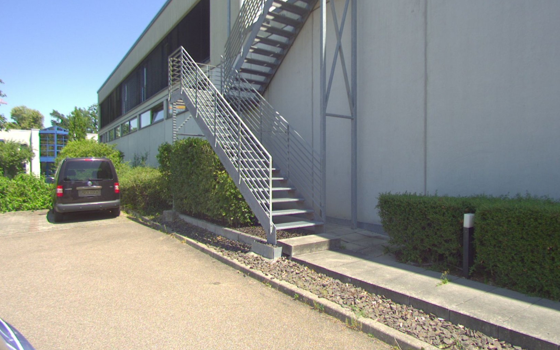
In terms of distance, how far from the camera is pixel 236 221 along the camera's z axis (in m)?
6.83

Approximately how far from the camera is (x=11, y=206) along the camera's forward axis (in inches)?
490

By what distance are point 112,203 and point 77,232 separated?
70.8 inches

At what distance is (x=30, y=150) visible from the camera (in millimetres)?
50392

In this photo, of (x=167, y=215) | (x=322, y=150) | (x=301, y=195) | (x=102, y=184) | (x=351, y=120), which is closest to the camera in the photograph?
(x=301, y=195)

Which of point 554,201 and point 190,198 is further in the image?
point 190,198

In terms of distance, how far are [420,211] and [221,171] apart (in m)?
4.10

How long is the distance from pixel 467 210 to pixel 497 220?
0.49 metres

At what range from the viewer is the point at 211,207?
6.97m

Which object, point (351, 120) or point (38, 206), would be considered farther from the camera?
point (38, 206)

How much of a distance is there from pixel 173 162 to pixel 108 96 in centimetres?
2616

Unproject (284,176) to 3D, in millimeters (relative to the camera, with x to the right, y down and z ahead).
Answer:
(98, 23, 6666)

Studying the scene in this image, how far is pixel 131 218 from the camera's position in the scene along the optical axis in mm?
10612

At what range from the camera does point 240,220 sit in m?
6.83

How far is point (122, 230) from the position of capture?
28.4 ft

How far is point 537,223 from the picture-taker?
3281mm

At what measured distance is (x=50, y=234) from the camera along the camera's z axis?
8.40 m

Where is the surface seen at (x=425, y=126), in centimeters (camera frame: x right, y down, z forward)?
(239, -78, 556)

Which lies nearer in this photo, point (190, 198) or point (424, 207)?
point (424, 207)

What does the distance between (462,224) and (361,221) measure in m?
2.78

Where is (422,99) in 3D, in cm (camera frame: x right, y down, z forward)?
(237, -122, 558)

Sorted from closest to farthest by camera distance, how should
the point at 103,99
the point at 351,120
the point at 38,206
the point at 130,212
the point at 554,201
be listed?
1. the point at 554,201
2. the point at 351,120
3. the point at 130,212
4. the point at 38,206
5. the point at 103,99

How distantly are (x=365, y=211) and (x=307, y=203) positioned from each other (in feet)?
4.15
